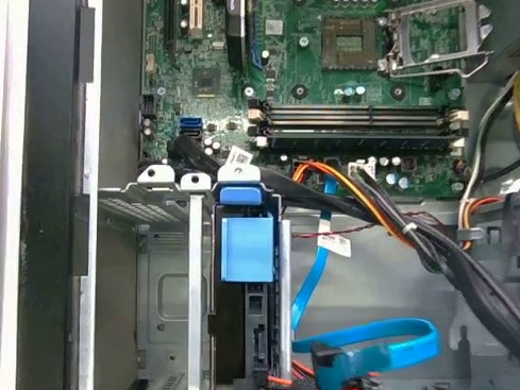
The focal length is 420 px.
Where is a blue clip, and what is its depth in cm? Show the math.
Position in the image: (336, 365)
Edges: (315, 368), (438, 334)
Apparent size = √((438 − 315)² + (368 − 334)²) = 128 px
Physical size ≈ 5.2 cm
Depth = focal length × physical size ÷ apparent size = 420 × 5.2 ÷ 128 = 17.1 cm
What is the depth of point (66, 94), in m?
0.16
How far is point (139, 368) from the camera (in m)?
0.32
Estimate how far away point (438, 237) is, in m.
0.25
